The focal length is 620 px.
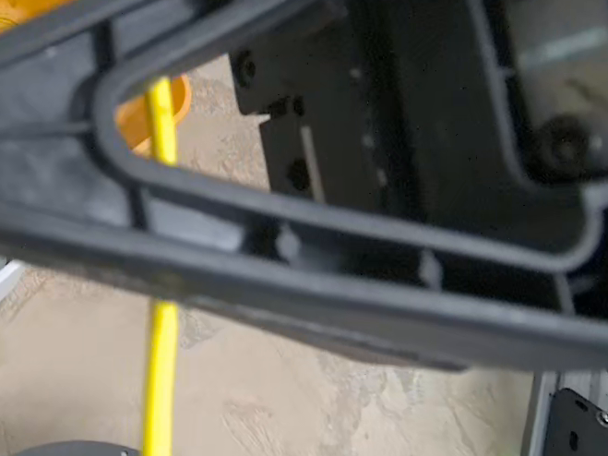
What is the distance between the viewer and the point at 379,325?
70mm

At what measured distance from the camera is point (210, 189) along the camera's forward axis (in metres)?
0.06

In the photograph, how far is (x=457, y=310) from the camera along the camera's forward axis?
7.0cm

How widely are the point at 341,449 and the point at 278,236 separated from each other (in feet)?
1.40

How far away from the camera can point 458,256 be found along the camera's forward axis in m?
0.07

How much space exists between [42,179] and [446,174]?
54 mm

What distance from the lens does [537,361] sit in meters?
0.08

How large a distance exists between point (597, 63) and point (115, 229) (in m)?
0.06

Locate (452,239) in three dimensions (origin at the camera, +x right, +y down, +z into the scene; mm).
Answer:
(14, 1, 71)

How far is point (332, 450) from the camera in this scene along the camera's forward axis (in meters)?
0.46

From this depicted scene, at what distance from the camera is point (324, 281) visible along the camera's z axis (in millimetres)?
65

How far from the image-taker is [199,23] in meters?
0.06

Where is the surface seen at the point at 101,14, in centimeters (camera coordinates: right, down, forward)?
(-2.0, -1.9, 5.7)

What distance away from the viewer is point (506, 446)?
0.54m

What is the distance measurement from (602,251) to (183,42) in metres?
0.05

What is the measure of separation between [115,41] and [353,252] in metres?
0.03

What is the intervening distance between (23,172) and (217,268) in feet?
0.07

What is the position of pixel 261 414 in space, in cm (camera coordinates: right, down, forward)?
(-3.4, 12.3, 44.8)
